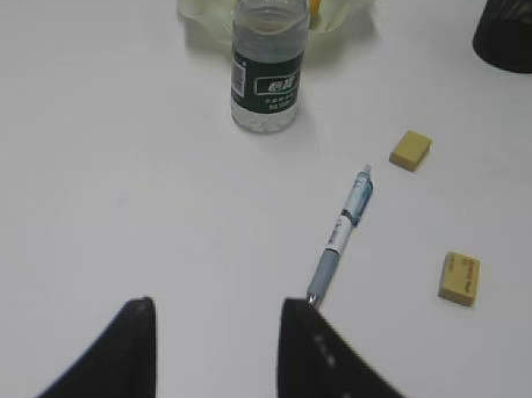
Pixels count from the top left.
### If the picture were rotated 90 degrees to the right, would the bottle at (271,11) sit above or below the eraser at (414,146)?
above

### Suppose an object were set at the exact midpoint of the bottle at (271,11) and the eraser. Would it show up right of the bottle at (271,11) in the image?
yes

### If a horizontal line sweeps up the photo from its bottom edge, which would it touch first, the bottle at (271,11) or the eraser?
the eraser

